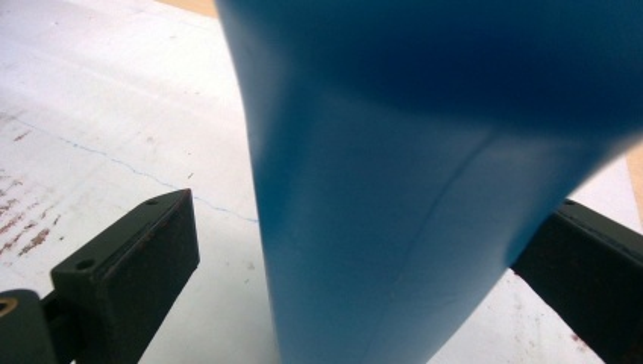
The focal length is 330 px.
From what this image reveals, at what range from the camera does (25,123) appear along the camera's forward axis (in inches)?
9.18

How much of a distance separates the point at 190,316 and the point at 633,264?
0.160 m

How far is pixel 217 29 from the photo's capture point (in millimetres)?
342

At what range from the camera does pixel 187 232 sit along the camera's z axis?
8.7cm

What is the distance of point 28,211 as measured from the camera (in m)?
0.187

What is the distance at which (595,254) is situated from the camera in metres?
0.066

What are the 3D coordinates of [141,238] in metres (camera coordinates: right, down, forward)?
(-0.038, 0.012, 0.069)

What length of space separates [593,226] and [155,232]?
0.095m

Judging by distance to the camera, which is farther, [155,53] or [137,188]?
[155,53]

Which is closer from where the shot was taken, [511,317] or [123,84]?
[511,317]

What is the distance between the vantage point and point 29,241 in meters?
0.175

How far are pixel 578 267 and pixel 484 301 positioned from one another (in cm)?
11.1

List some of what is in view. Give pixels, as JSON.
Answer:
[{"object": "bottle", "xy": [423, 188]}]

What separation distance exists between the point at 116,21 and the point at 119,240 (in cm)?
36.7

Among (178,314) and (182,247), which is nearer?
(182,247)

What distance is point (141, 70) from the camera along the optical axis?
11.21 inches

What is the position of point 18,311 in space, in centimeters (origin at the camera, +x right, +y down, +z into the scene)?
(-5.0, 2.2, 5.4)

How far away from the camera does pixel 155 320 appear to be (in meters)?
0.074
